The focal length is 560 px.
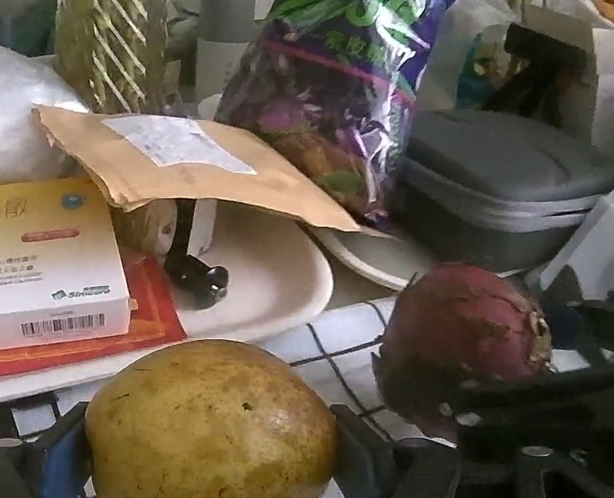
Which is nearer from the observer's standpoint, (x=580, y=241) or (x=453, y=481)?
(x=453, y=481)

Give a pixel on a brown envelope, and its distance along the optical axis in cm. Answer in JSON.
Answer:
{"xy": [188, 163], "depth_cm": 25.1}

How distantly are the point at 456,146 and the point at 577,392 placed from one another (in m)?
0.244

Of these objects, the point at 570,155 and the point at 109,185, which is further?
the point at 570,155

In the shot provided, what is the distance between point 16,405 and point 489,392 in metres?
0.194

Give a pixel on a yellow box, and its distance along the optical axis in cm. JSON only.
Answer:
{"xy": [16, 260], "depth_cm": 24.3}

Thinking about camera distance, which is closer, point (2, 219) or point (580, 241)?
point (2, 219)

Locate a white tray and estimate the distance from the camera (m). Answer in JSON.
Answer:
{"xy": [271, 305], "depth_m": 0.303}

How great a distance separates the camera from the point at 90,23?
0.311 meters

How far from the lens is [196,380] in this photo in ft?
0.376

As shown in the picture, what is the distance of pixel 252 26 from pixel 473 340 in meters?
0.569

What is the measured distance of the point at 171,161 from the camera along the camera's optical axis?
248 millimetres

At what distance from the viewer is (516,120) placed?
455mm

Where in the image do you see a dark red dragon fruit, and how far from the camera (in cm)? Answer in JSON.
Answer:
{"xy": [465, 343], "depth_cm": 20.5}

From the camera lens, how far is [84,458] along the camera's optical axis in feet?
0.369

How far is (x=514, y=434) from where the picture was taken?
0.146 metres

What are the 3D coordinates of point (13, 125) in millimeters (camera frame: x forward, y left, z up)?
(278, 162, 73)

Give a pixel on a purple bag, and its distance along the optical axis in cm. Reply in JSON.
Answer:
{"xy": [353, 36], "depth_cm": 32.4}

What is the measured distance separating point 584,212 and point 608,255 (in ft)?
0.122

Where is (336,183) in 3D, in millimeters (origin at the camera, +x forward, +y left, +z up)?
(349, -19, 41)

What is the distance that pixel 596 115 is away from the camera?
0.467m

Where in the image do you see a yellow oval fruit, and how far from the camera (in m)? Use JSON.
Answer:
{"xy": [211, 433], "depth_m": 0.107}

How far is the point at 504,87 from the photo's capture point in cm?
50.8
